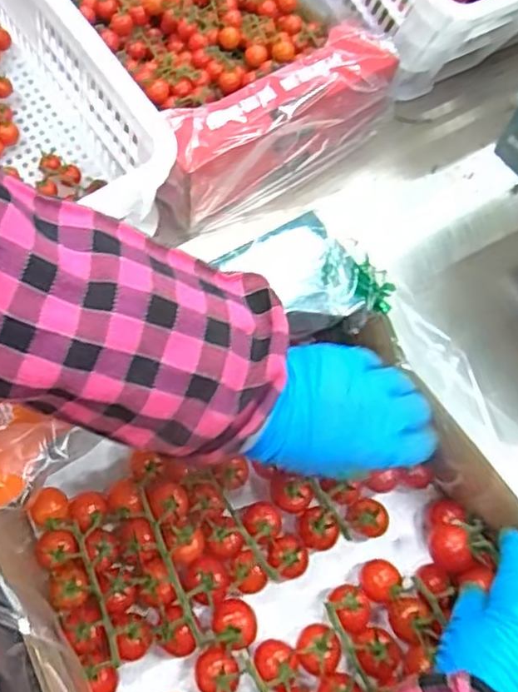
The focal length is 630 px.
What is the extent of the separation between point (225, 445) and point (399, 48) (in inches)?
21.80

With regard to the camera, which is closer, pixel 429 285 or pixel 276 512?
pixel 276 512

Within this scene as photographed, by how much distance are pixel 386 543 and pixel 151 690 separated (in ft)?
0.574

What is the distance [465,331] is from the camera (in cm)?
67.3

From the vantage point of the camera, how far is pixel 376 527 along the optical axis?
1.479ft

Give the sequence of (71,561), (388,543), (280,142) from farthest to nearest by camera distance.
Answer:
(280,142), (388,543), (71,561)

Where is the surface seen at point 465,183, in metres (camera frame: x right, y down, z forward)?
(0.232, -0.189, 0.736)

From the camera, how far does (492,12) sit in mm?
646

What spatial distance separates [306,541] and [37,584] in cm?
17.4

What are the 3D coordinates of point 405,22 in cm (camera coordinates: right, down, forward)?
(15.8, -35.2, 66.4)

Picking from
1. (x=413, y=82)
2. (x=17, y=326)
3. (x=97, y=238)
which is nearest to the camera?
(x=17, y=326)

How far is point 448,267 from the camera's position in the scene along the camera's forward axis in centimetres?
69.3

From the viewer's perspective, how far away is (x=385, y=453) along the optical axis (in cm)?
37.5

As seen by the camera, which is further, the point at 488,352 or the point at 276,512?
the point at 488,352

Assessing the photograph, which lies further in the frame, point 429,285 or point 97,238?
point 429,285

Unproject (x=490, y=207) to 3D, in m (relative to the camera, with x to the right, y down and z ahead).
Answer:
(0.253, -0.158, 0.725)

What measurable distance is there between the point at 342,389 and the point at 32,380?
17.4 cm

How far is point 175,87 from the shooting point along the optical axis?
0.643m

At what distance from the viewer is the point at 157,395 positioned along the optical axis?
311 millimetres

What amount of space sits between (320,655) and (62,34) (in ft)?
1.800

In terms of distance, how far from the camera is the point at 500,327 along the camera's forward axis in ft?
2.243

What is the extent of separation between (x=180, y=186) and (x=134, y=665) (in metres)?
0.397

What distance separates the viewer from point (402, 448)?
15.02 inches
